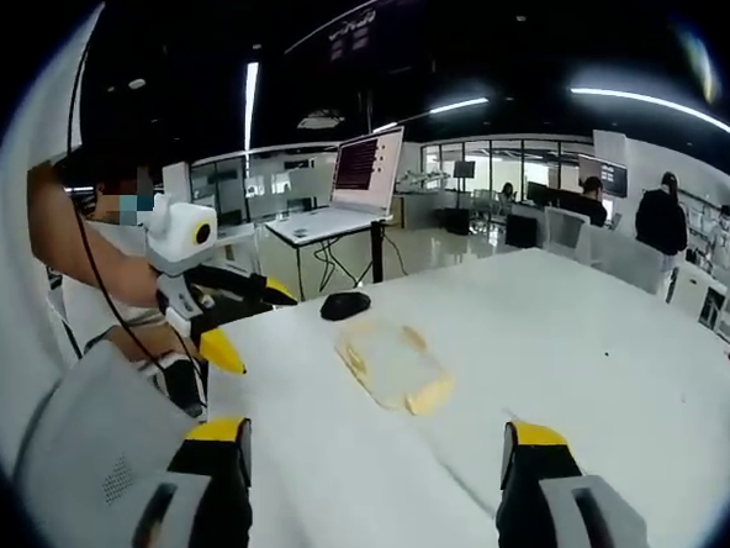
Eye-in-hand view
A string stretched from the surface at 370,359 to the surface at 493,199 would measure 5481 millimeters.
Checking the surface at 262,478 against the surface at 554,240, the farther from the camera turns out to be the surface at 554,240.
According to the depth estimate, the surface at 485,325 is 426 millimeters from the camera.
